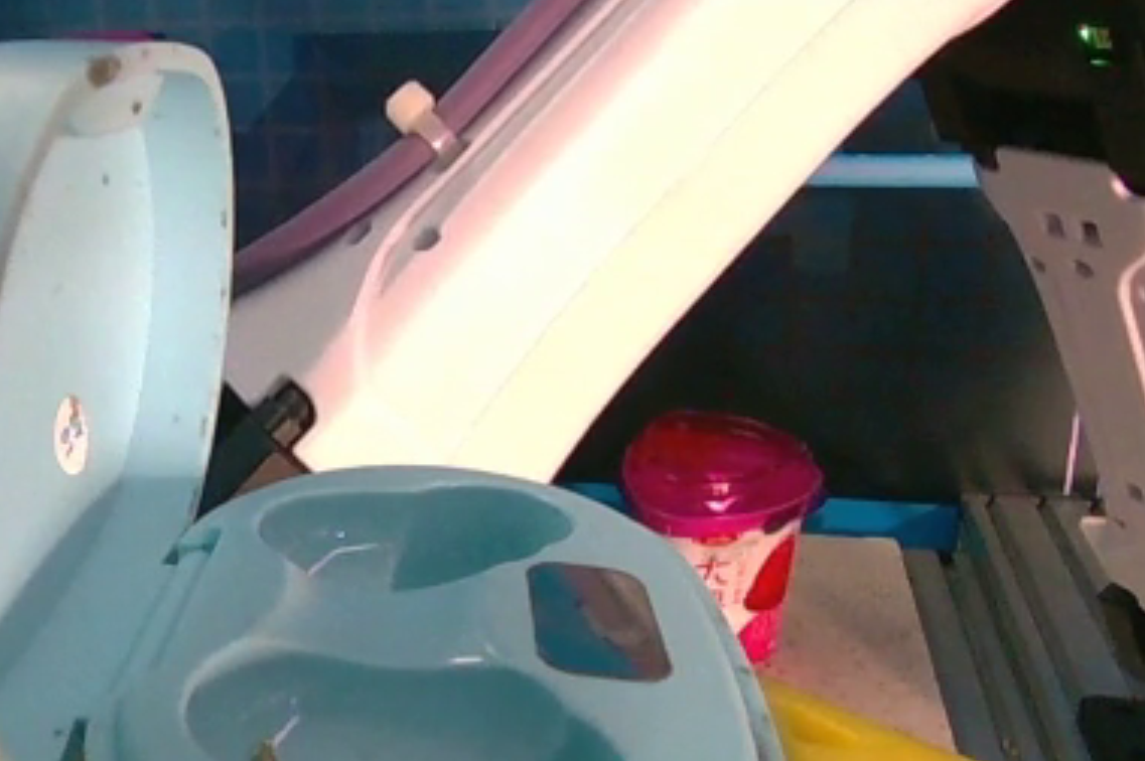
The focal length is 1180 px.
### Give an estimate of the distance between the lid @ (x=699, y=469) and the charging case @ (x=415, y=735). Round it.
50 centimetres

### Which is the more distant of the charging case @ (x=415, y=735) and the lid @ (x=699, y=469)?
The lid is more distant.

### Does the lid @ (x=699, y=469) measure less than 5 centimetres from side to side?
no

